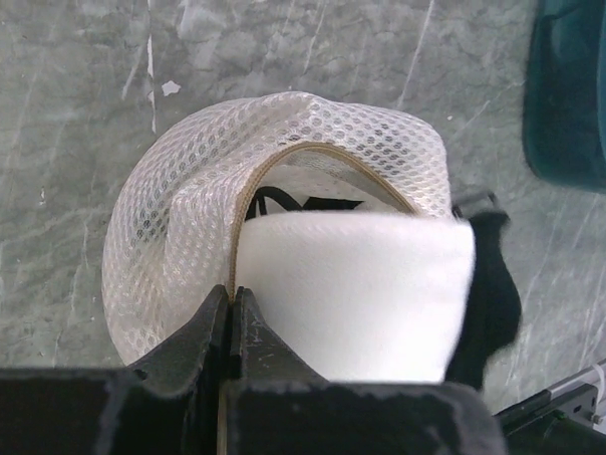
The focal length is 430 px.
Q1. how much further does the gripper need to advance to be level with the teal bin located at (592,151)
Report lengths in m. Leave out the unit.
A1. 0.164

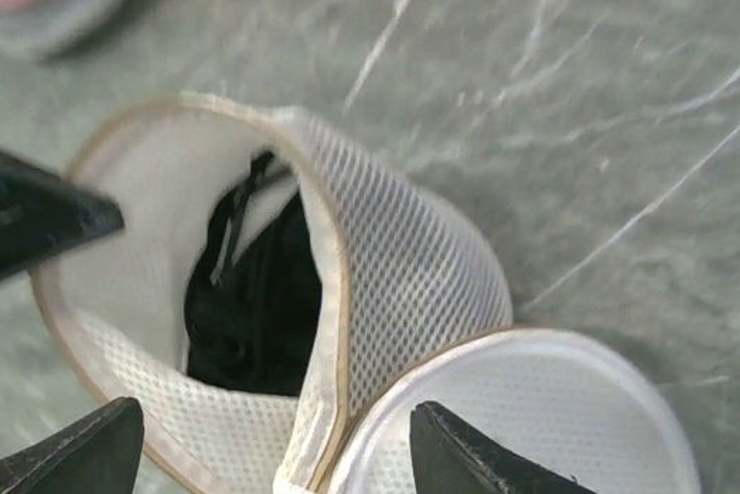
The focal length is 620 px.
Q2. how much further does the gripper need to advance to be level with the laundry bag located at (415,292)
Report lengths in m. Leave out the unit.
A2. 0.092

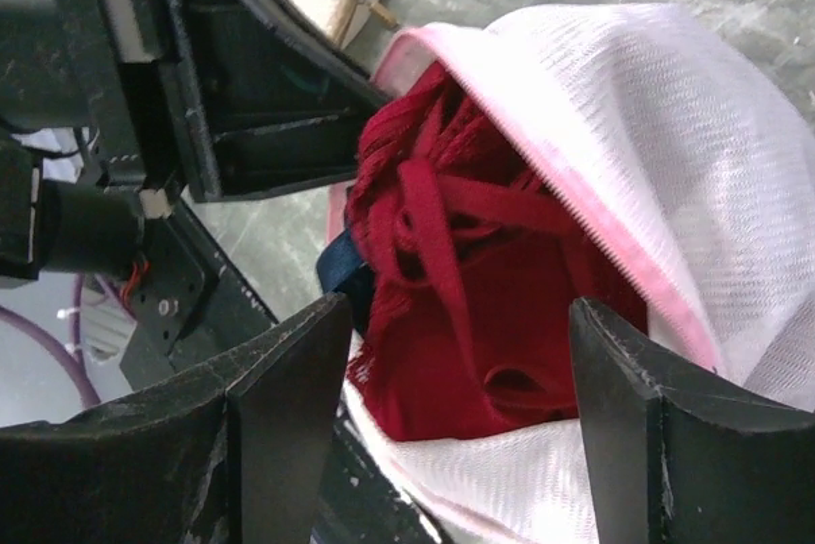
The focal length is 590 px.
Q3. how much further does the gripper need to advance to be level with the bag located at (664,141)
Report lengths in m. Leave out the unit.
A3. 0.028

